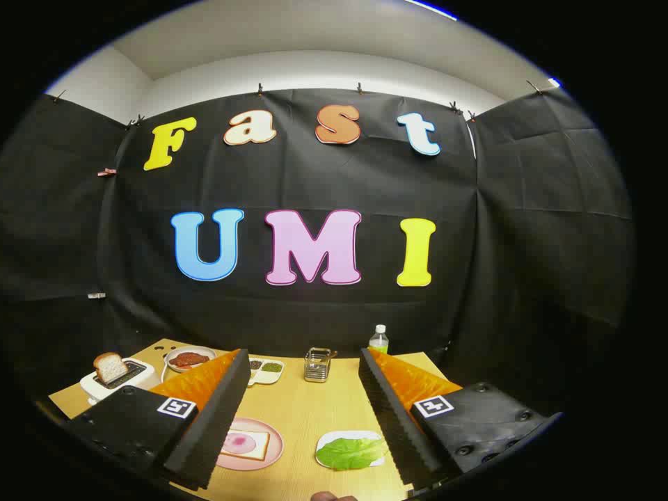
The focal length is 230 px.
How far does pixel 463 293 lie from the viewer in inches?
36.10

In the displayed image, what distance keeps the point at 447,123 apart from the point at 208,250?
4.504 feet

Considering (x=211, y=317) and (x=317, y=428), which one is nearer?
(x=317, y=428)

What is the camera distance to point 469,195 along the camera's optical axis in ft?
3.012

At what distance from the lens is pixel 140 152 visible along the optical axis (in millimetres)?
767

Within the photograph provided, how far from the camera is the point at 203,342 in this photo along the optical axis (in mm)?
798

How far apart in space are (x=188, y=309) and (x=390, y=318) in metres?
0.848

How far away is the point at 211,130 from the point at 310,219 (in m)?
0.699

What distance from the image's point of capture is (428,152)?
0.911 metres

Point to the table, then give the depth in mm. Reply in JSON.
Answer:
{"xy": [303, 410], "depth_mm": 442}

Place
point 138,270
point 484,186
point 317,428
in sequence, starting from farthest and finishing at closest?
point 484,186
point 138,270
point 317,428

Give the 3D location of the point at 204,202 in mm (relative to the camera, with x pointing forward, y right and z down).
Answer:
(804, -518, -231)

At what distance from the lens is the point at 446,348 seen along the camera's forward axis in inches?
36.03

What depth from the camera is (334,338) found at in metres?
0.840

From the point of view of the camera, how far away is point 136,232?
0.771 m

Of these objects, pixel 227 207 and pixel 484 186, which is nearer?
pixel 227 207

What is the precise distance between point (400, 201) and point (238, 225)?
64.7 cm

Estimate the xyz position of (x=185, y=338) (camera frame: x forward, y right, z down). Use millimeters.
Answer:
(805, -668, 459)
